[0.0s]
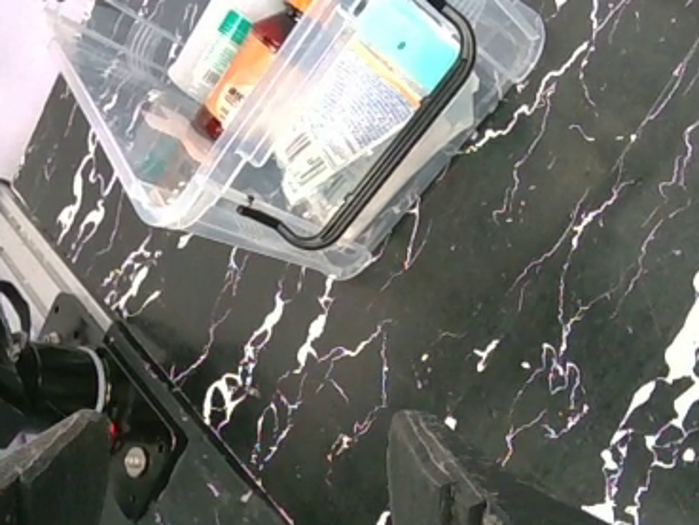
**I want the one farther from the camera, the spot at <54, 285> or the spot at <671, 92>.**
The spot at <54, 285>

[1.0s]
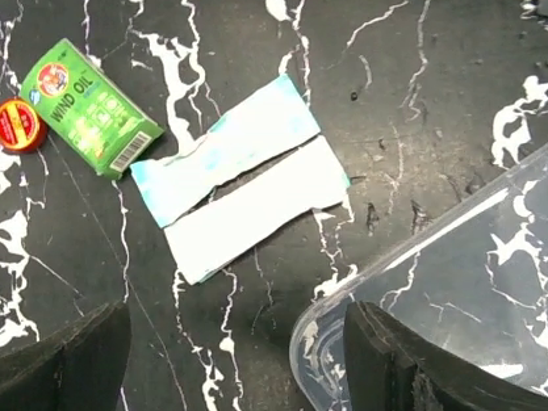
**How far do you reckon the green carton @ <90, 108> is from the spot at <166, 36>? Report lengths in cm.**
5.3 centimeters

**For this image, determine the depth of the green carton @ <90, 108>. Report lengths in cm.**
23.4 centimeters

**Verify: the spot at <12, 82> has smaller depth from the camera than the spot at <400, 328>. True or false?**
False

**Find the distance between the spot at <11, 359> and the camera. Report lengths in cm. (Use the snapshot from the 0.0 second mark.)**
42.2 centimeters

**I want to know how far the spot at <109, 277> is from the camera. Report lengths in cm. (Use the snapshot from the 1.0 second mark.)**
25.0 centimeters

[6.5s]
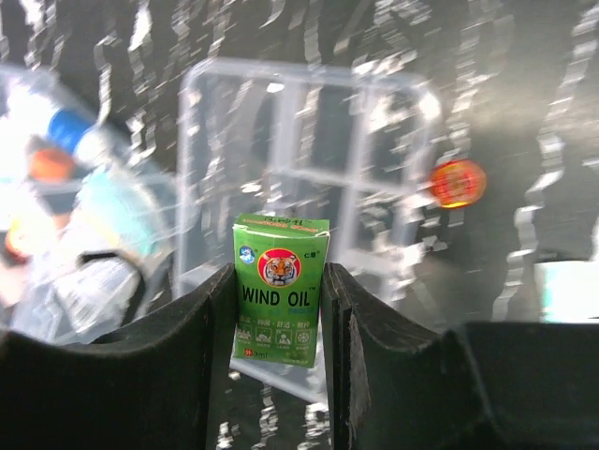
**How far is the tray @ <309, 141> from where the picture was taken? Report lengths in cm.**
23.4 centimeters

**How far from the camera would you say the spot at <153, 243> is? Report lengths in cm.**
26.7 centimeters

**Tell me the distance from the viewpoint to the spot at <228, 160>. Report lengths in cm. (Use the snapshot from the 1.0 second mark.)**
24.1 centimeters

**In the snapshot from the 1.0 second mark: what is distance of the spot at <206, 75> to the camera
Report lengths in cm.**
25.2 centimeters

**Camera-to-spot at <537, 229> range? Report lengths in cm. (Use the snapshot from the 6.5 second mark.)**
19.2 centimeters

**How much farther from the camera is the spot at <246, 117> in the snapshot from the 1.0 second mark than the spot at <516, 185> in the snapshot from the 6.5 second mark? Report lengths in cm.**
5.1 centimeters

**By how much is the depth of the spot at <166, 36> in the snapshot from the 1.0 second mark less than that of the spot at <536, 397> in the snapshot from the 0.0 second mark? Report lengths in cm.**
5.5 centimeters

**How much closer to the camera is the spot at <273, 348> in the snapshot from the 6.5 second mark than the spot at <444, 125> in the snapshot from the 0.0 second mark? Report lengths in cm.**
20.2 centimeters

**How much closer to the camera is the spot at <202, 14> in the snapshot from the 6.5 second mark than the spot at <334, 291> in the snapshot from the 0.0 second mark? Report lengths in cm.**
14.8 centimeters

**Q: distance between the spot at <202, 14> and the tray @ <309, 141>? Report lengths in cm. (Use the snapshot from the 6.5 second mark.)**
11.5 centimeters

